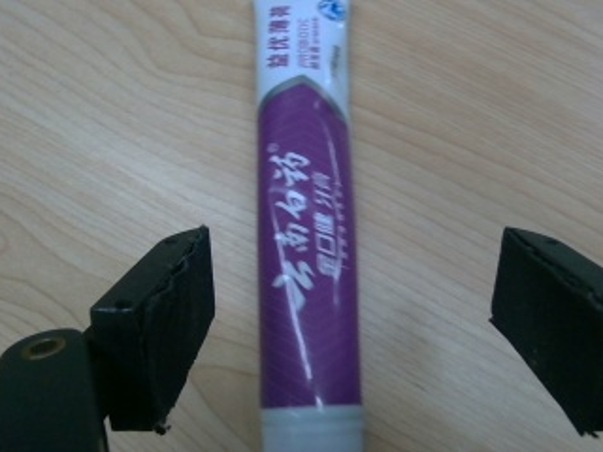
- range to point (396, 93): 17 cm
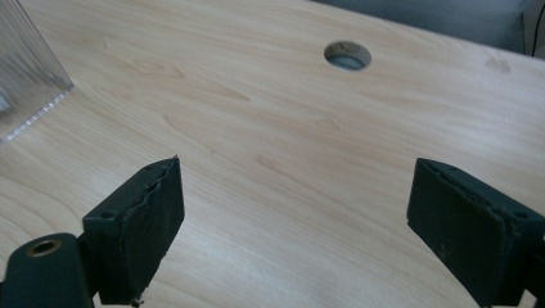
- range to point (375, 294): 17 cm
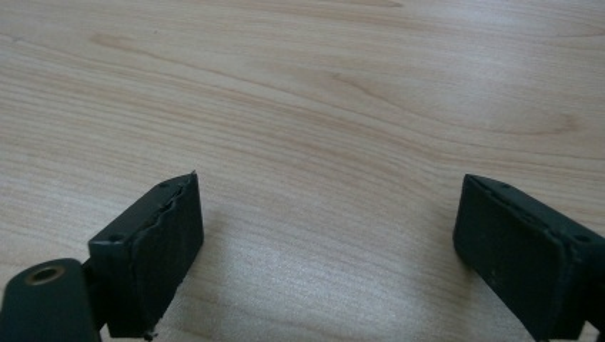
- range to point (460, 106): 13 cm
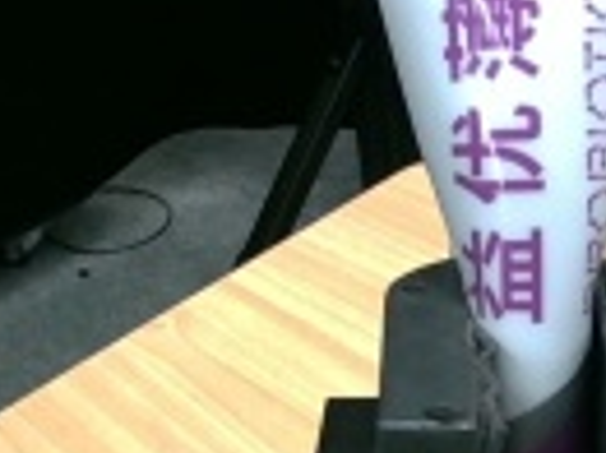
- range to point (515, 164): 8 cm
